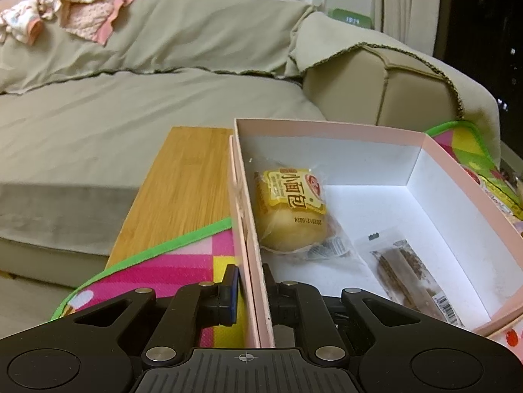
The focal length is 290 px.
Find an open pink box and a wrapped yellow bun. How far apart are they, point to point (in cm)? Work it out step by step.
Open pink box: at (475, 193), depth ~ 17.2 cm
Wrapped yellow bun: at (288, 208), depth ~ 18.5 cm
Offset in the image plane ~ 15.2 cm
Depth offset = 18.5 - 17.2 = 1.3 cm
Distance = sqrt(offset in the image plane**2 + depth offset**2) = sqrt(15.2**2 + 1.3**2) = 15.3 cm
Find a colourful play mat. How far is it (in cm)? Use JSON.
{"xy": [167, 274], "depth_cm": 17.9}
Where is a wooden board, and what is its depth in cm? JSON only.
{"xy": [183, 193], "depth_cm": 26.3}
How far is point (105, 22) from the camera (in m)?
0.745
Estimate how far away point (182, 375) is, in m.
0.052
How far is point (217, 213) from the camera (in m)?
0.244
